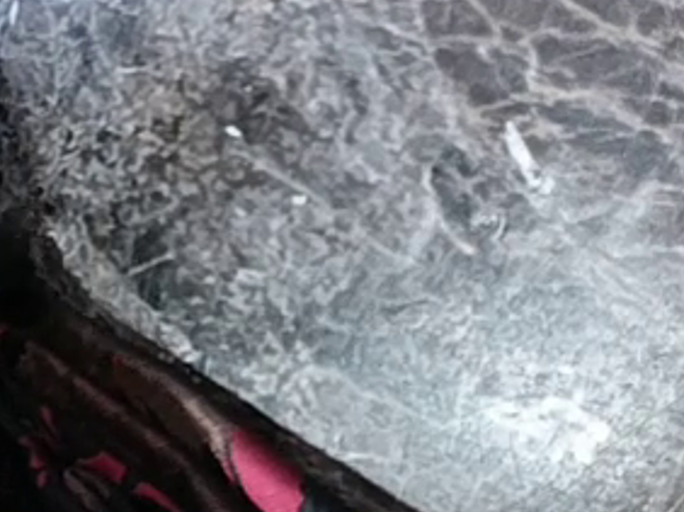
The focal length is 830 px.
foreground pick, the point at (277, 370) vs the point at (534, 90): the point at (534, 90)
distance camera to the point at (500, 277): 72 mm
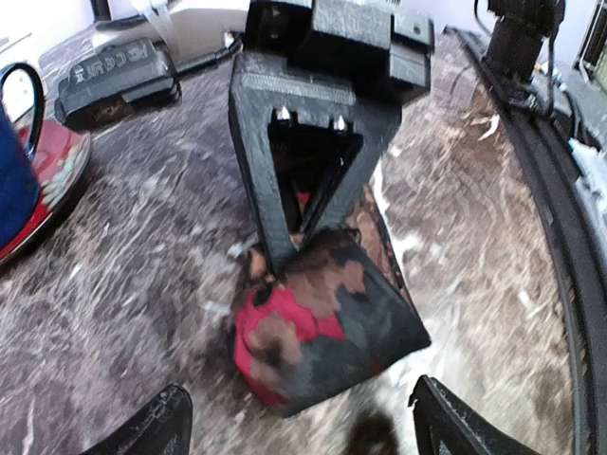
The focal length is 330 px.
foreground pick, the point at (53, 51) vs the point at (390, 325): the point at (390, 325)
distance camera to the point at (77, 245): 153 mm
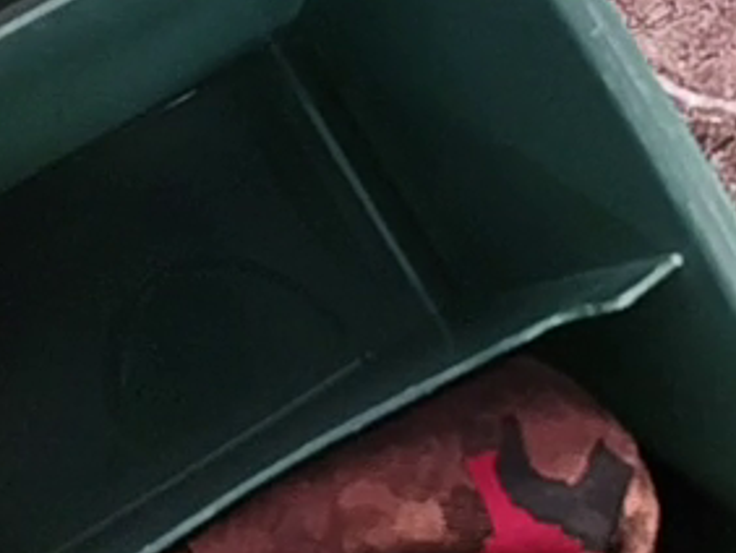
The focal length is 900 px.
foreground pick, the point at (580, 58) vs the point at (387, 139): the point at (580, 58)
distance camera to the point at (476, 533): 87 mm
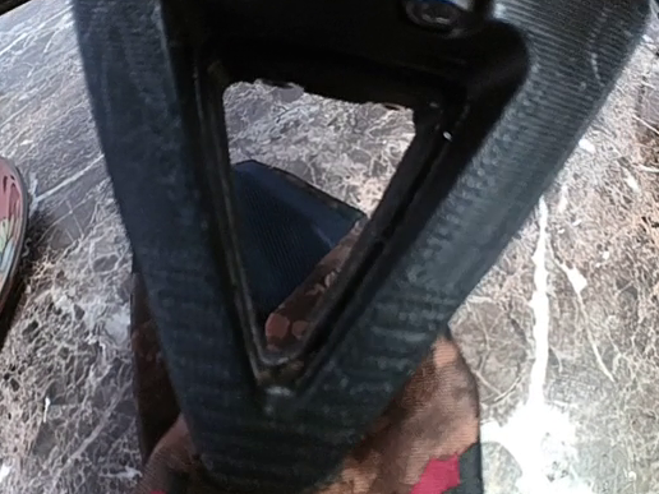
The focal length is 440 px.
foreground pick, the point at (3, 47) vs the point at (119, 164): the point at (119, 164)
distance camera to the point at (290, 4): 38 mm
